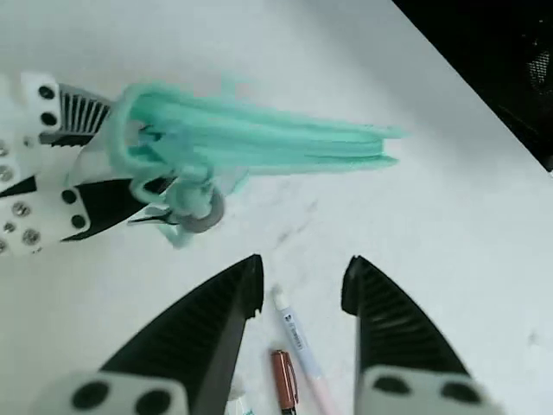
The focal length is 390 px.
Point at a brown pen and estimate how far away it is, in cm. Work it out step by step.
Pixel: (284, 376)
Edge pixels: (274, 384), (296, 380)
Size in pixels = √((296 − 274)² + (384 − 380)²) = 22 px
Physical size ≈ 1.9 cm
Distance = focal length × physical size / size in pixels = 390 × 1.9 / 22 = 33.7 cm
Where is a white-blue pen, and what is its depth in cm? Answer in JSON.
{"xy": [294, 332], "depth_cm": 34.5}
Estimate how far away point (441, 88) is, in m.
0.475
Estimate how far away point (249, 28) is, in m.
0.417
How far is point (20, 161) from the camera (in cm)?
15.1
